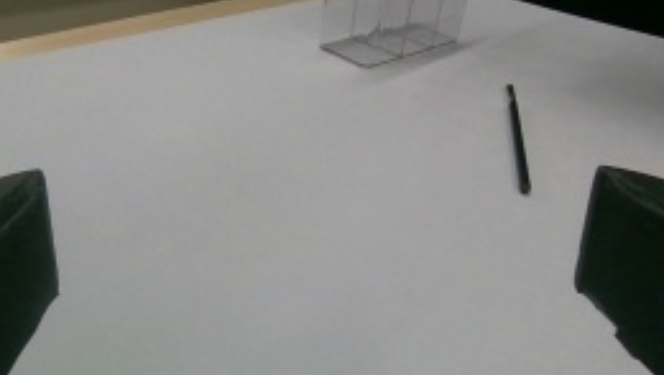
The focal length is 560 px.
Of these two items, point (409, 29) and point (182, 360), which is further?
point (409, 29)

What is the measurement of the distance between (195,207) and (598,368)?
18.5 cm

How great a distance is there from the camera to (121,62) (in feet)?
1.34

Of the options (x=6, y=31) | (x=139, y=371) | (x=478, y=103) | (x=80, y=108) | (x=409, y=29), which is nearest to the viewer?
(x=139, y=371)

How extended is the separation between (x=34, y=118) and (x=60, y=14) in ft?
4.41

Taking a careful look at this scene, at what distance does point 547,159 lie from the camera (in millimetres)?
360

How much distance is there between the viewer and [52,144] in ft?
1.00

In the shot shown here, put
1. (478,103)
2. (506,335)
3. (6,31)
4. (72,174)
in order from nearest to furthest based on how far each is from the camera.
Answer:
(506,335)
(72,174)
(478,103)
(6,31)

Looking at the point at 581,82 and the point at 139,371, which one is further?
the point at 581,82

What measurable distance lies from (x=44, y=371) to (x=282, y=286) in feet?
0.32

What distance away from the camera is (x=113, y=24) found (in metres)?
0.53

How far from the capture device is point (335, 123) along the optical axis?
0.36m

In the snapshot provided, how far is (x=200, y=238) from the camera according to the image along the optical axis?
10.11 inches

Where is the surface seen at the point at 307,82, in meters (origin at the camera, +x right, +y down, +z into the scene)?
(-0.019, -0.079, 0.413)

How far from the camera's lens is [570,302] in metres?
0.26

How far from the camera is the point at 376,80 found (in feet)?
1.42

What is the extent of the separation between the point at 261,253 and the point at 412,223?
0.08 metres

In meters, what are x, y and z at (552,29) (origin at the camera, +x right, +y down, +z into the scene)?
(0.219, -0.160, 0.578)

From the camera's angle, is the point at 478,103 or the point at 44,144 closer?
the point at 44,144

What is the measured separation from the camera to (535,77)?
46.8 cm

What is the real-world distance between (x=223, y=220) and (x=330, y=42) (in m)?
0.25

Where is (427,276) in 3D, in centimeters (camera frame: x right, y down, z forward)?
(4.2, 3.9, 25.7)

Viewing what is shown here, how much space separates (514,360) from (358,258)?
0.07m
